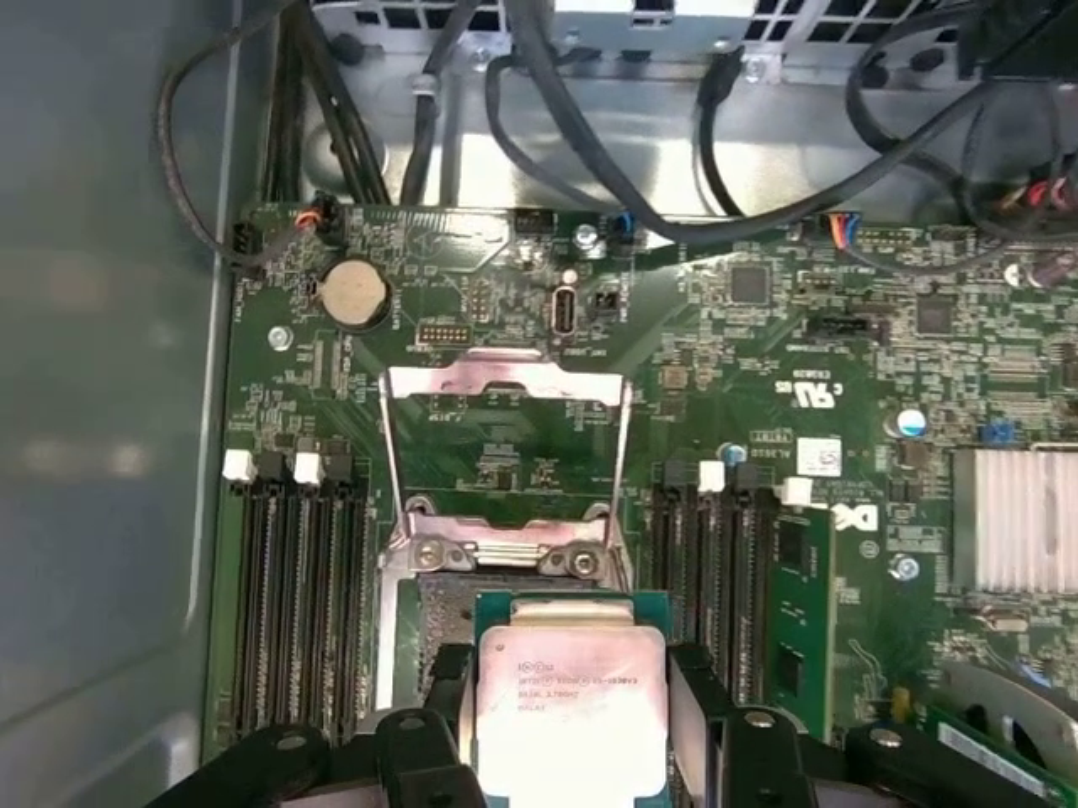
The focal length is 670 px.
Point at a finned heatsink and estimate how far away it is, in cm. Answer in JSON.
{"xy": [1013, 514], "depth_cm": 19.3}
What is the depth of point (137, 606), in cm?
17.1
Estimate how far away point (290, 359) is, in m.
0.209
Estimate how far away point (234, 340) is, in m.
0.209
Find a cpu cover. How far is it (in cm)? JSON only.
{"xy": [506, 382], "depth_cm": 20.7}
